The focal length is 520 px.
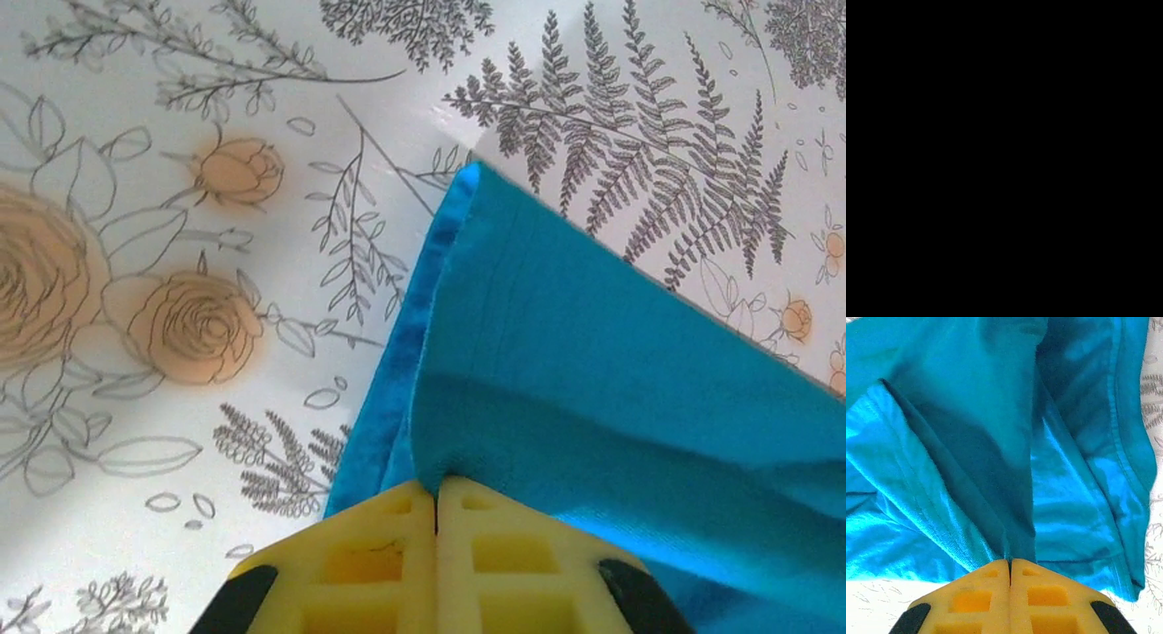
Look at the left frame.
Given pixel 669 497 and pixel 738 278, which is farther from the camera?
pixel 738 278

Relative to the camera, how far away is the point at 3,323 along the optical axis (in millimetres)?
106

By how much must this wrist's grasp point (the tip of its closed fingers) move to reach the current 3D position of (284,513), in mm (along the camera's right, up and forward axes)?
(-37, -14, 33)

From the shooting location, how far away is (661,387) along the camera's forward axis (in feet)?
0.581

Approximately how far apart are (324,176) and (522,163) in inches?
2.49

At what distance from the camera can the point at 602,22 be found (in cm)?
17.7

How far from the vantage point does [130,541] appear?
0.113 m

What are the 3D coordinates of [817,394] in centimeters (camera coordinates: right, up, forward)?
(16.2, -3.2, 21.2)

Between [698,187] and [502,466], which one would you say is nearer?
[502,466]

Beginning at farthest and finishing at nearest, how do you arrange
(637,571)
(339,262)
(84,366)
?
(339,262) → (84,366) → (637,571)

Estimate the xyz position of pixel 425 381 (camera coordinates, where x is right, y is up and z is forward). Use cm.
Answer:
(-0.1, -1.7, 14.1)

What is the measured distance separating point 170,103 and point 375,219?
5.6 cm

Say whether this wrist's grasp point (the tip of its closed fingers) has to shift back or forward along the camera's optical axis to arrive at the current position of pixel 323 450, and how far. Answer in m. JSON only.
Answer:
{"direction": "forward", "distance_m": 0.037}

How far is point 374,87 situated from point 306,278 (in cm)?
5.7

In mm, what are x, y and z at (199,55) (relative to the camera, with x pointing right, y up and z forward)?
(-56, 64, 124)

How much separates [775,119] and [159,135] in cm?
23.3

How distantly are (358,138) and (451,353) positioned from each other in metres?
0.064

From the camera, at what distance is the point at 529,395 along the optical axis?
0.516 ft

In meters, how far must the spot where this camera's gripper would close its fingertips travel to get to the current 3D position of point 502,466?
0.054

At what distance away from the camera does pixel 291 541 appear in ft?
0.230

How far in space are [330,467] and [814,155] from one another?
242 millimetres

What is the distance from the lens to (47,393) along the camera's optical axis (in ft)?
0.355

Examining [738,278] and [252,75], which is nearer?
[252,75]

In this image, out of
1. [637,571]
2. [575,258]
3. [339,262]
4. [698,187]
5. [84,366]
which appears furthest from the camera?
[698,187]

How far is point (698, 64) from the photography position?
0.643 ft

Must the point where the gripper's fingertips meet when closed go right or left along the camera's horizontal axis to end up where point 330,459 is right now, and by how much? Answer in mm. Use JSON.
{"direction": "left", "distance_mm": 27}

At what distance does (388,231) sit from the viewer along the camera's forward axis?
14.2 centimetres
